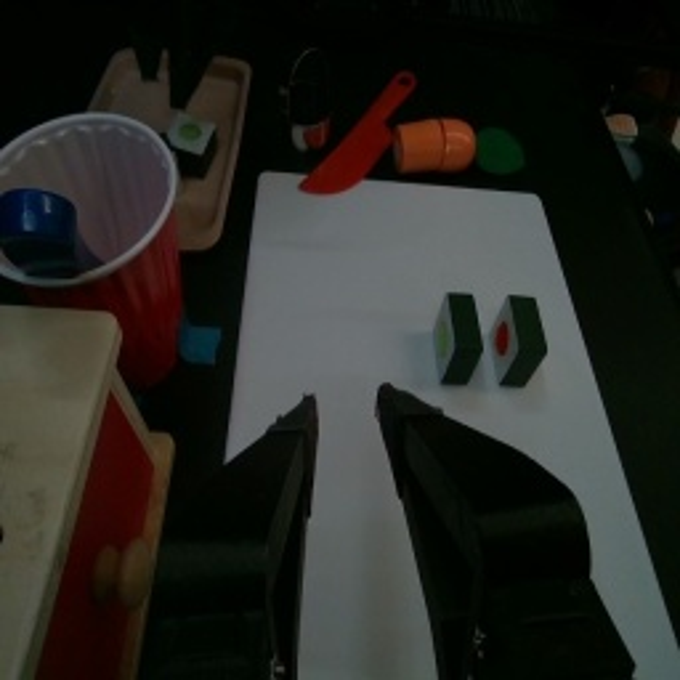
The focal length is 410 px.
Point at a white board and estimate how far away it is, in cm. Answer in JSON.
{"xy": [359, 296], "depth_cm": 30.1}
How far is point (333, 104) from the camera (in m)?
0.407
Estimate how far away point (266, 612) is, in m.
0.069
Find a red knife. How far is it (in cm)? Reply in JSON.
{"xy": [359, 142], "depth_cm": 37.7}
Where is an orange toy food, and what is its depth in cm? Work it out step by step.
Position in the image: (439, 142)
Edge pixels: (391, 144), (476, 144)
Size in pixels = 476 − 391 = 85 px
Real size ≈ 7.4 cm
Depth = focal length × real size ÷ size in pixels = 410 × 7.4 ÷ 85 = 35.7 cm
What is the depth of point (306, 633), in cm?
20.3
